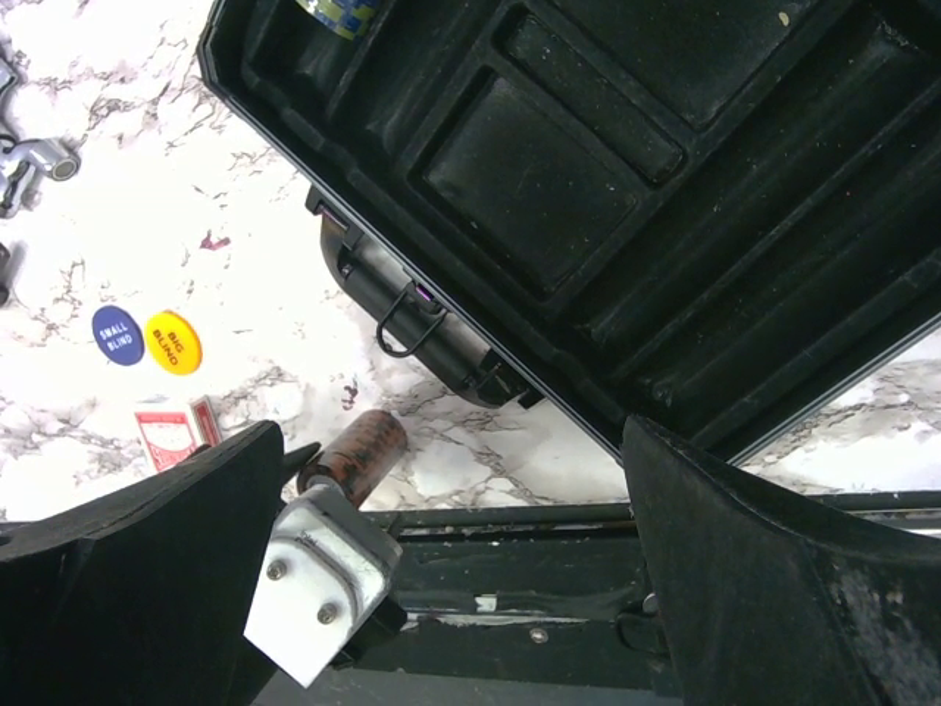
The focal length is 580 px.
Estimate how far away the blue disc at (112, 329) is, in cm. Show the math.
Actual size ≈ 4.9 cm
Endpoints: (95, 312), (140, 357)
Size in pixels = √((140 - 95)² + (357 - 312)²) = 64 px
Distance from the camera = focal length · actual size / size in pixels = 580 · 4.9 / 64 = 44.4 cm
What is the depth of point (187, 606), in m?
0.10
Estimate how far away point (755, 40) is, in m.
0.23
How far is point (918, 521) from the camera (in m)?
0.29
